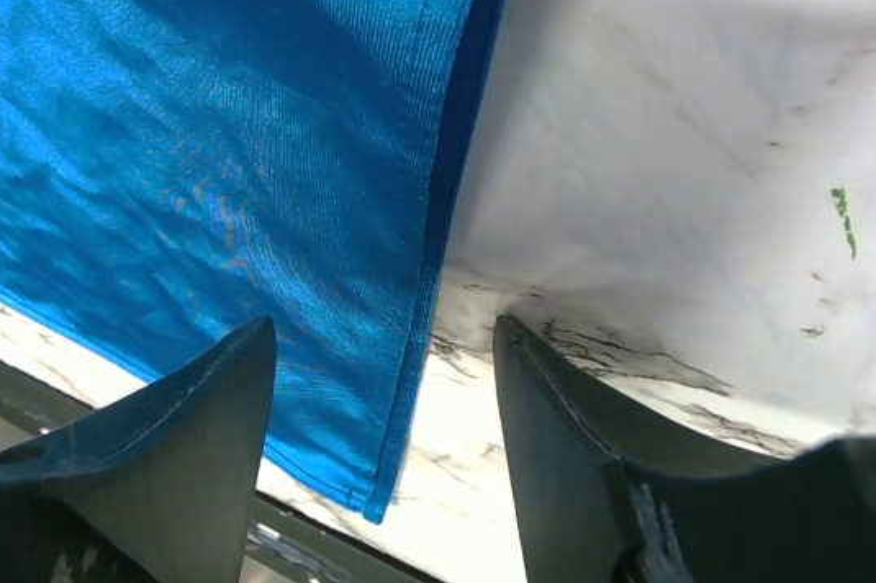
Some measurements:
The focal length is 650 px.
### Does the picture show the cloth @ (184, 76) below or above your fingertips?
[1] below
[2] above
2

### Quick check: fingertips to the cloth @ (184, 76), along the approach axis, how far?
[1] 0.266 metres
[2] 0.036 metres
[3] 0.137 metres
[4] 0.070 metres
2

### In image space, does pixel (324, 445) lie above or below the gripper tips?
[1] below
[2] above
1

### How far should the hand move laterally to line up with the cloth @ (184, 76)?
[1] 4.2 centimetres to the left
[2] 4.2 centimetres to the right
1

